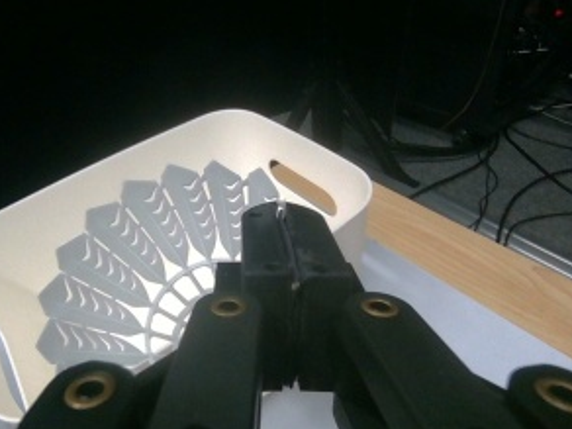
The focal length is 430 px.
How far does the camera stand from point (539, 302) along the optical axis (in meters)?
0.412

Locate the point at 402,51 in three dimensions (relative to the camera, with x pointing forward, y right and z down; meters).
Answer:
(1.323, 0.344, -0.486)

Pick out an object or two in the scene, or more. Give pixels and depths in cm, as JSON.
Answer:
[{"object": "white bin", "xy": [18, 238], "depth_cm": 30.0}]

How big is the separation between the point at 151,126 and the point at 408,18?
2.671ft

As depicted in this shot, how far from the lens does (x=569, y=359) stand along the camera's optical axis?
1.136 feet

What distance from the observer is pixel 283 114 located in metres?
1.618

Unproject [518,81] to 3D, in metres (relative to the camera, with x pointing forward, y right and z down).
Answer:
(1.631, 0.825, -0.478)

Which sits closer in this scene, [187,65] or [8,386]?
[8,386]

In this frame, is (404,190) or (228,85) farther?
(404,190)

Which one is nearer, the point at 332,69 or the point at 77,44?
the point at 77,44

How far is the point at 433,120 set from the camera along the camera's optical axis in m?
1.534

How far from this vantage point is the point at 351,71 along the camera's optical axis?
1.482 meters

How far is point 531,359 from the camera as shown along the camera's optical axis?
0.347m

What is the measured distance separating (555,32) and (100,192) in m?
1.830

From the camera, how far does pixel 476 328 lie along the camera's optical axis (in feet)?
1.210

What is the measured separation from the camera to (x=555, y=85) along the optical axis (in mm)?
1933

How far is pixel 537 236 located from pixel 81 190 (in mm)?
1331

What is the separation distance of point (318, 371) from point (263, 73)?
4.877 ft
